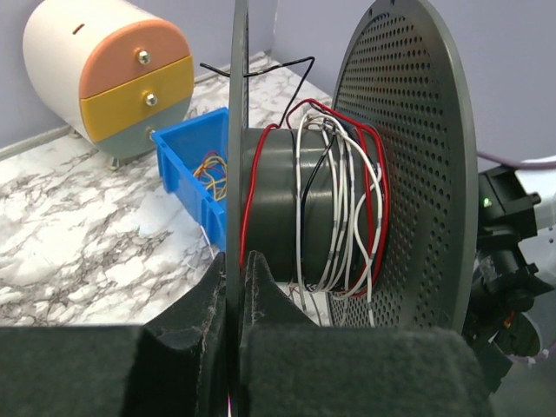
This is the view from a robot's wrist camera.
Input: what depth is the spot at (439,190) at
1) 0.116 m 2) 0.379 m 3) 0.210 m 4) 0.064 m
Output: 1
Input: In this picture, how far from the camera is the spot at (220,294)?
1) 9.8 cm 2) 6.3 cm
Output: 1
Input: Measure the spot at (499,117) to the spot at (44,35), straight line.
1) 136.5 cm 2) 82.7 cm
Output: 2
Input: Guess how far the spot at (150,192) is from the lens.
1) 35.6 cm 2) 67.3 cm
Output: 2
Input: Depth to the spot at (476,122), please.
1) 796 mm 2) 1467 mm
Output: 1
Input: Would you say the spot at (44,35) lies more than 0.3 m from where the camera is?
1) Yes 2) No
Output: 1
